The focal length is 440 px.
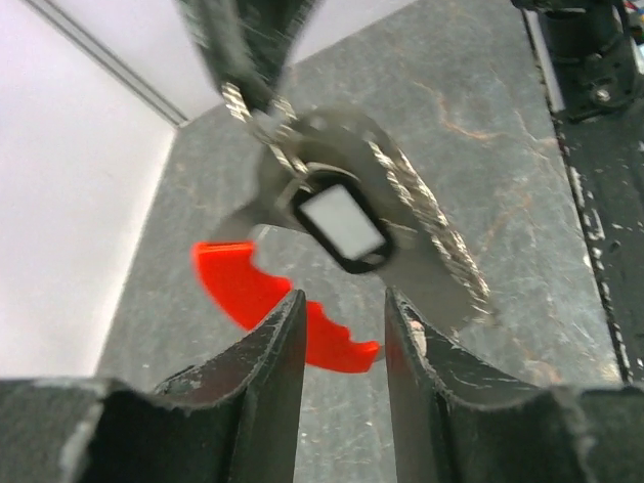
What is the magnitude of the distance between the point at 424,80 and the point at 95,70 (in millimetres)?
655

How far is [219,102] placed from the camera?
3.199ft

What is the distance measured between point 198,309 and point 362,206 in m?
0.541

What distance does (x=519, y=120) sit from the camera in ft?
1.549

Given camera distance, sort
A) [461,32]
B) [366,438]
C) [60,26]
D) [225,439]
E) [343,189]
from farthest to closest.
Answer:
1. [60,26]
2. [461,32]
3. [366,438]
4. [343,189]
5. [225,439]

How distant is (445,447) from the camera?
0.207ft

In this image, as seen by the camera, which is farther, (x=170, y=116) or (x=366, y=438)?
(x=170, y=116)

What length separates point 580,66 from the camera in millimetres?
444

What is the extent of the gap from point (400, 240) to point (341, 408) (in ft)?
1.084

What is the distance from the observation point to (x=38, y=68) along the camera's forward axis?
0.792 meters

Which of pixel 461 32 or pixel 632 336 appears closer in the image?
pixel 632 336

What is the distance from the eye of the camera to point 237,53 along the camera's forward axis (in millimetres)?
115

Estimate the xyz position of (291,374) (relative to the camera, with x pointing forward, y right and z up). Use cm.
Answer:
(11.9, -0.8, -3.5)

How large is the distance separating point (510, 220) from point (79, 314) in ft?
2.215

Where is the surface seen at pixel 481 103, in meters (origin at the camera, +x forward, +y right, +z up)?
(0.515, 0.190, 0.164)

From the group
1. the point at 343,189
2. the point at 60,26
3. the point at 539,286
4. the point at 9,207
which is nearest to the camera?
the point at 343,189

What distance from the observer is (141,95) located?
0.949m

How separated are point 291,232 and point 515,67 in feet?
1.137

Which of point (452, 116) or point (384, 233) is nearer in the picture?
point (384, 233)

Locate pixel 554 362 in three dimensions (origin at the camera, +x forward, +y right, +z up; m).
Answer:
(0.340, 0.186, -0.097)

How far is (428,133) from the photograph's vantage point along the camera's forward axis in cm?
54.1

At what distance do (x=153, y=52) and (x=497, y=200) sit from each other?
2.452 ft

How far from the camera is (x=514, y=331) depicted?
370 millimetres
